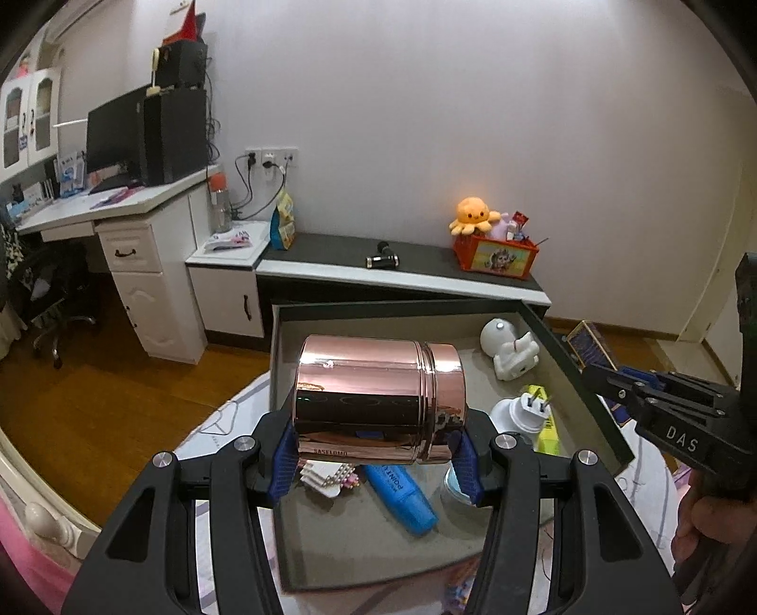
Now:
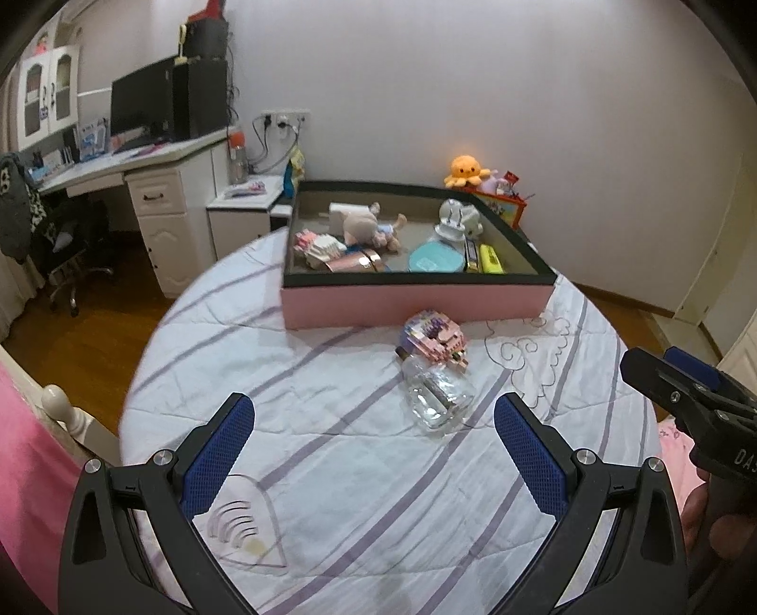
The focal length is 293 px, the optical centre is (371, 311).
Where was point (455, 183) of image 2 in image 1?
[463, 230]
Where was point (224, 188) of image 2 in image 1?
[205, 238]
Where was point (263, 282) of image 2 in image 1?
hidden
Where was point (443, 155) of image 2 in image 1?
[447, 197]
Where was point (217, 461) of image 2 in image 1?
on the gripper
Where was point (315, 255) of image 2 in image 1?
[318, 480]
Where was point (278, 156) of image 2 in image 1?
[265, 200]
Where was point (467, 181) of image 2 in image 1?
[476, 227]
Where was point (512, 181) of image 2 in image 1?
[521, 223]
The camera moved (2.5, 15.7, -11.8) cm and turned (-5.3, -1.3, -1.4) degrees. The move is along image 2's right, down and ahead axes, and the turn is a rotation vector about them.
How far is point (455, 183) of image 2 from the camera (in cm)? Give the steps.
Same point in image 1: (463, 230)
Lens distortion: too large to triangulate
Depth by eye ≈ 116.9 cm
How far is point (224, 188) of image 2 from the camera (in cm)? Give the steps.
Same point in image 1: (205, 238)
Lens distortion: too large to triangulate
Depth by eye ≈ 118.3 cm
